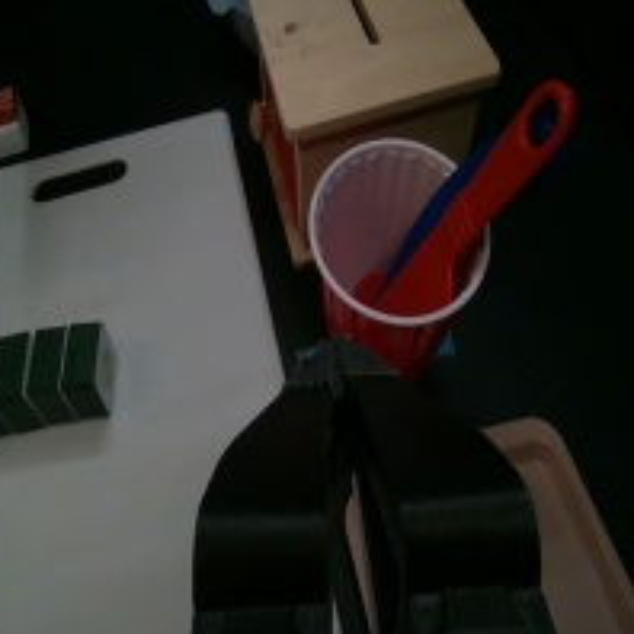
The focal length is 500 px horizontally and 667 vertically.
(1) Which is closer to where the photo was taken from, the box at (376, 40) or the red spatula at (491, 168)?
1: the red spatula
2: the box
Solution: 1
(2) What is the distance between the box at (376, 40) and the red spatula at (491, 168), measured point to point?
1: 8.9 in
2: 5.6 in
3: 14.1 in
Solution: 2
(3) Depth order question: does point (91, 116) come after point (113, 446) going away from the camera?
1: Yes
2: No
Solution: 1
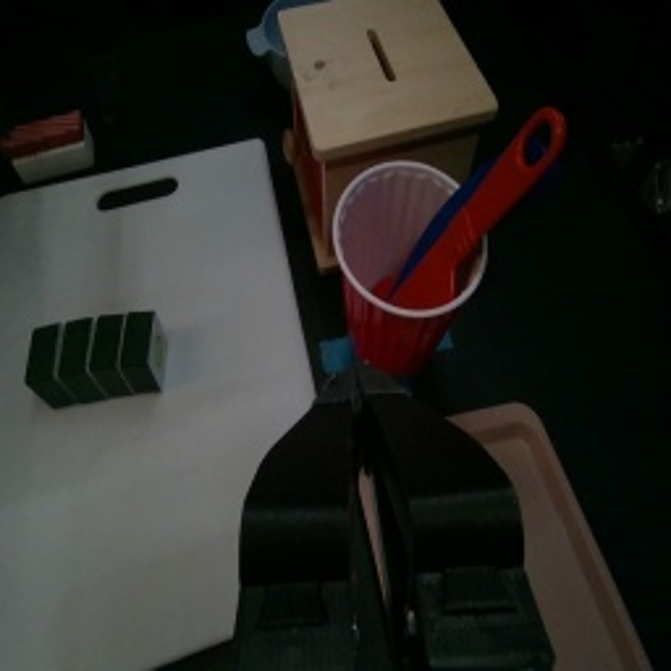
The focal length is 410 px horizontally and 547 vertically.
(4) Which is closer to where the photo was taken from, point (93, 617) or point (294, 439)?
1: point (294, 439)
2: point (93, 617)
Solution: 1
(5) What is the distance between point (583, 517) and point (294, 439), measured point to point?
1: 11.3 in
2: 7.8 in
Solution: 1
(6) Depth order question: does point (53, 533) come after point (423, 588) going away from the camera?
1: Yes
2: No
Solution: 1
